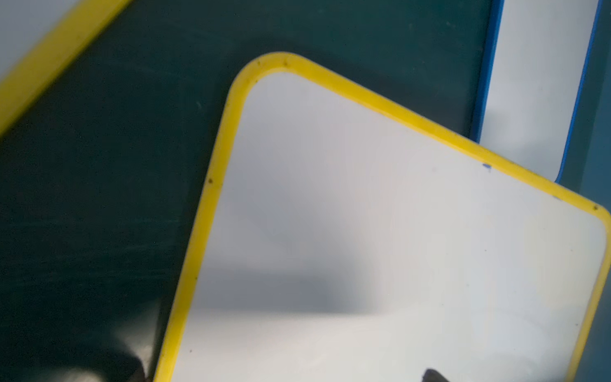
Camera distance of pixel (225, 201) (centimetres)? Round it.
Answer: The depth is 9cm.
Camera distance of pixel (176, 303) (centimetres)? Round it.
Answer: The depth is 9cm.
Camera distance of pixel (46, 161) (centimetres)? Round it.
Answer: The depth is 7cm.
